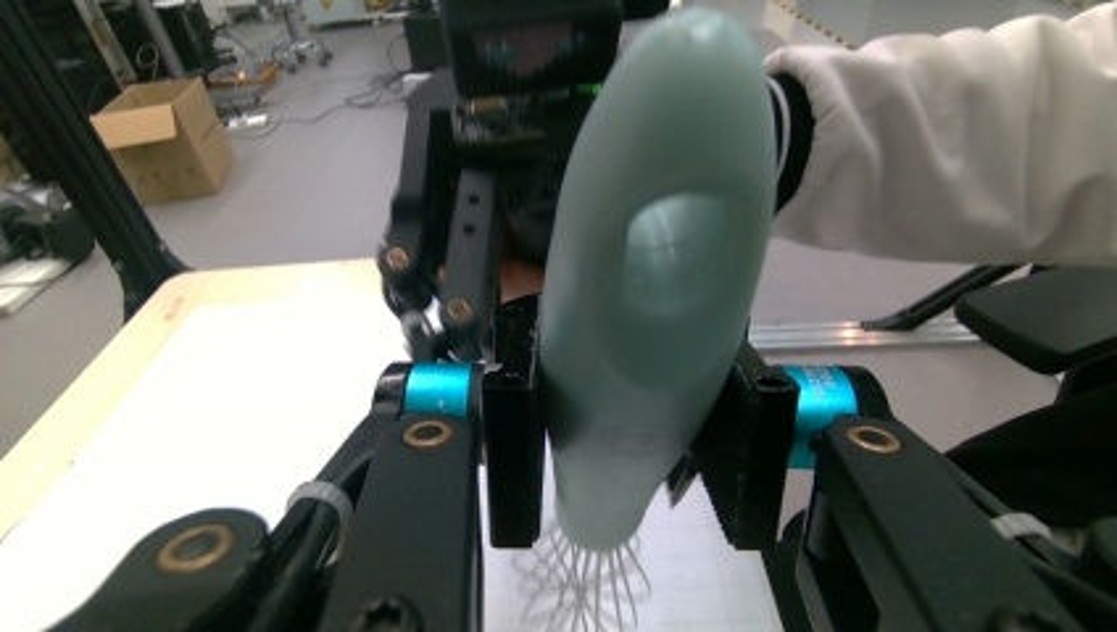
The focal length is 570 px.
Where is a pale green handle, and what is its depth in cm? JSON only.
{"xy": [667, 183], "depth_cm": 6.5}
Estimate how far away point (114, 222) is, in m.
1.162
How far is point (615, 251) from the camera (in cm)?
7.1
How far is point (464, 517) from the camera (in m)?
0.057
